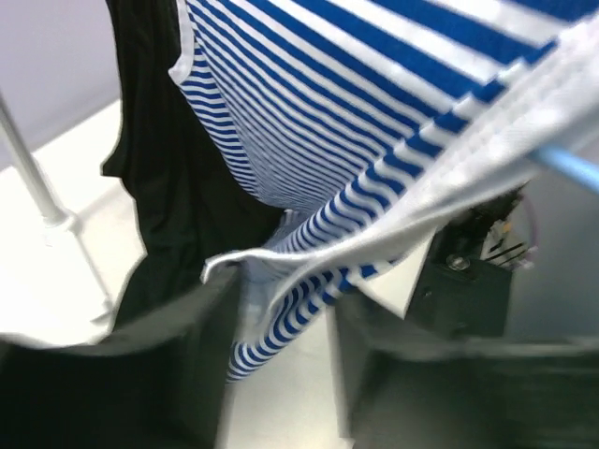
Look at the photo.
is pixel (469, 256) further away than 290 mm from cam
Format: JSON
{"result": true}

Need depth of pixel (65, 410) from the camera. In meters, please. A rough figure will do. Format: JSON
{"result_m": 0.04}

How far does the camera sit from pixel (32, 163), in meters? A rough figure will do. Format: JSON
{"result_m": 0.46}

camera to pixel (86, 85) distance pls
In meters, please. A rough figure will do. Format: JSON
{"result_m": 0.75}

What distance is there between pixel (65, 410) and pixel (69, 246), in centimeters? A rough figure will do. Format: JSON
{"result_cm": 59}

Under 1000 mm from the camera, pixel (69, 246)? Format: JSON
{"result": true}

